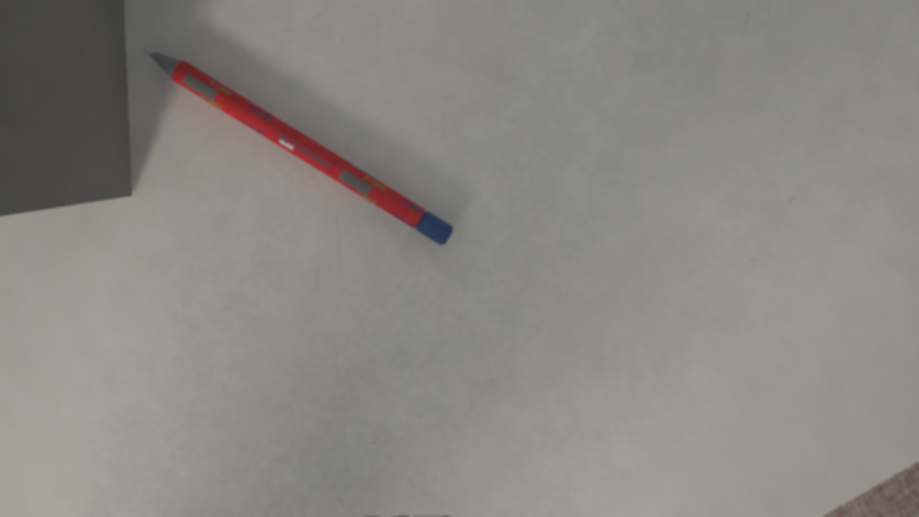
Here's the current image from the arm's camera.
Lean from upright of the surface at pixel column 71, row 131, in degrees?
0
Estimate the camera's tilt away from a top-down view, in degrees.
8
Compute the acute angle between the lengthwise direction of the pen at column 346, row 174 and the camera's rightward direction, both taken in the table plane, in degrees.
32
